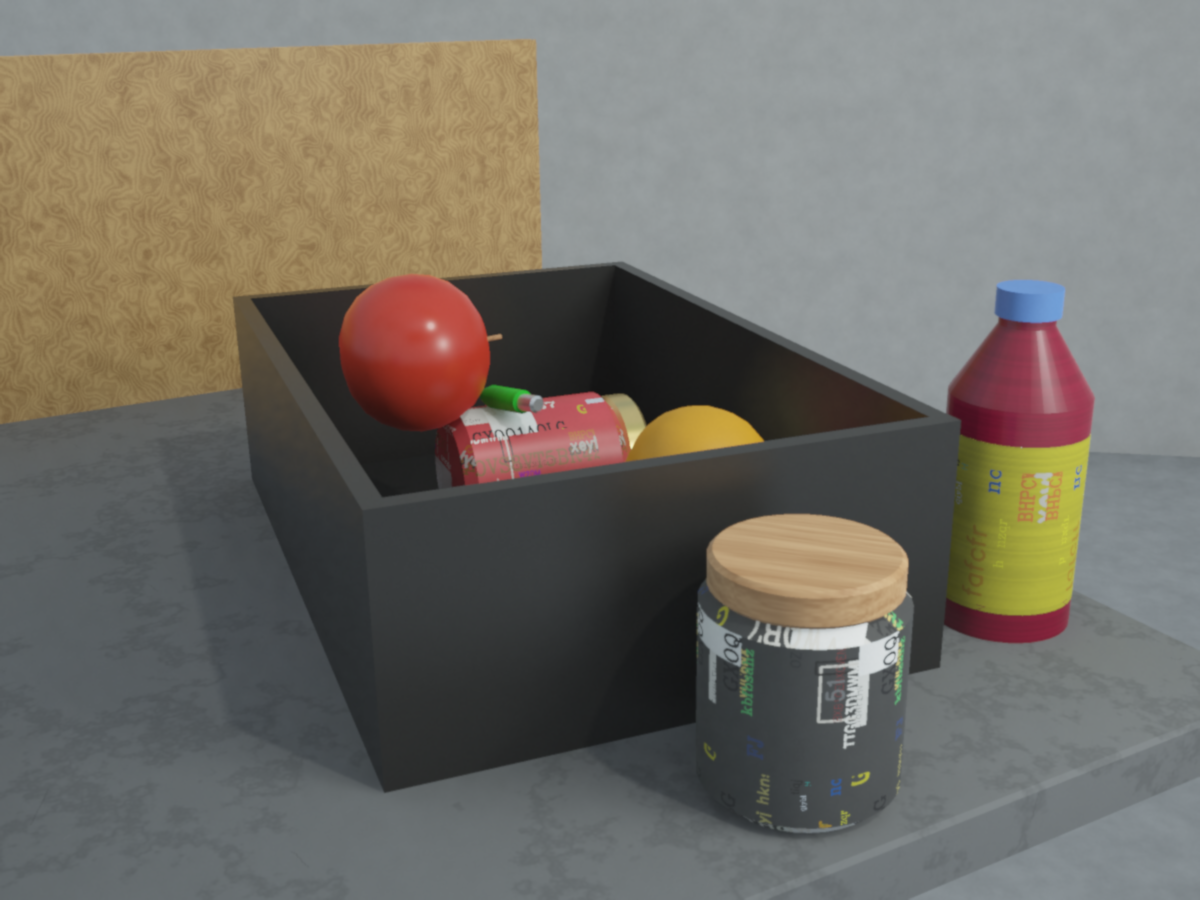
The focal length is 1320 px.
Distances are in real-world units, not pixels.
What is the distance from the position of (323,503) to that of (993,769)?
0.30 metres

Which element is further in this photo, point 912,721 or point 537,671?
point 912,721

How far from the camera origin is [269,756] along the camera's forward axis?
1.785 ft

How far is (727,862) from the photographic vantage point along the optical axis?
475 mm

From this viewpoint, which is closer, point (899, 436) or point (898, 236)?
point (899, 436)

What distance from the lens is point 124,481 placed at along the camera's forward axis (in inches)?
33.47

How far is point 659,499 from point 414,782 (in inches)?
5.84

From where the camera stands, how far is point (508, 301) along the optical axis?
87.0 cm

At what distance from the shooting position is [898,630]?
0.47 meters

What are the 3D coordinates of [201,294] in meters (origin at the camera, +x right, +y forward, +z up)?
(-0.319, 1.056, 0.125)

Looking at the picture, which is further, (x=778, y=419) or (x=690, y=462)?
(x=778, y=419)

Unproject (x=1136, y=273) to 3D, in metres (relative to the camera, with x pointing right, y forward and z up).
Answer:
(1.195, 2.936, 0.393)

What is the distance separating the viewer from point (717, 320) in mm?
755

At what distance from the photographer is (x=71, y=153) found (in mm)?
980

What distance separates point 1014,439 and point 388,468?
1.372 feet

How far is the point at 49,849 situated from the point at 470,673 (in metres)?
0.17

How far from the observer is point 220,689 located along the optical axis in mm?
597

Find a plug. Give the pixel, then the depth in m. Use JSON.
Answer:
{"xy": [511, 400], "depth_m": 0.703}
